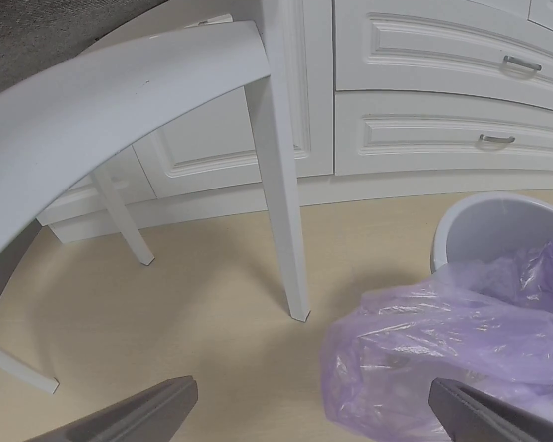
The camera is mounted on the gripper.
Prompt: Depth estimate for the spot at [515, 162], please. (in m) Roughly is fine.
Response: 0.50

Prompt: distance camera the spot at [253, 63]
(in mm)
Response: 155

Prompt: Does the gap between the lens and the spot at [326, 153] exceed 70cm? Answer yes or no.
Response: no

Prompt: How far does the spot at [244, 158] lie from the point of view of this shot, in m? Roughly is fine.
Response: 0.53

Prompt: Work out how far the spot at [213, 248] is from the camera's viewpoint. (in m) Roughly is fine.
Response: 0.56

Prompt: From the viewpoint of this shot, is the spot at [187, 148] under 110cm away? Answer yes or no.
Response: yes

